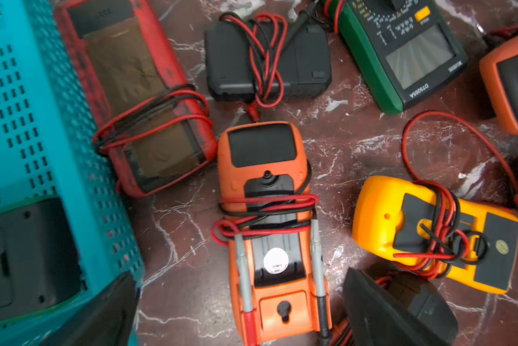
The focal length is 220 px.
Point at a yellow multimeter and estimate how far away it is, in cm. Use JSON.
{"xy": [395, 205], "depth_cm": 18.1}
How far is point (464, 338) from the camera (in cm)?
21.4
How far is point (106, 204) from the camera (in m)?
0.170
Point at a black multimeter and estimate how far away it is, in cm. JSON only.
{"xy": [406, 49], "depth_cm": 20.6}
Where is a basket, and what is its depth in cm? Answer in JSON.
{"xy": [13, 127], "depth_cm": 22.4}
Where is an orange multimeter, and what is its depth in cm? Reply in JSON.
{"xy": [279, 285], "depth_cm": 18.0}
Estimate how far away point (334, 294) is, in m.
0.217
